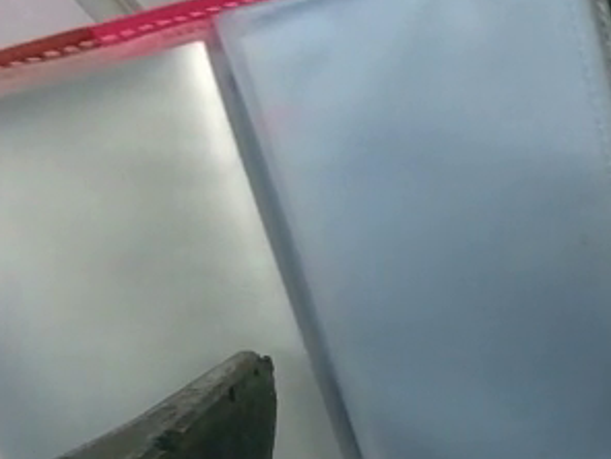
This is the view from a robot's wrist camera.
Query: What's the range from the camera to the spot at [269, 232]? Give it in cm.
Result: 14.9 centimetres
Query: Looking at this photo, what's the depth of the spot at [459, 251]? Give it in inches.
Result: 5.5 inches
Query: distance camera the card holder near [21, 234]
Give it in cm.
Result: 14.6 centimetres
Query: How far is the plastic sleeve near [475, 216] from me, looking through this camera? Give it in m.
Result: 0.138 metres
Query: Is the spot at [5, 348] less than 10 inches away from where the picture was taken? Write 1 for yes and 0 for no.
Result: 1
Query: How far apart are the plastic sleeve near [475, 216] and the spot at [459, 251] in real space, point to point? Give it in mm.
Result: 6 millimetres
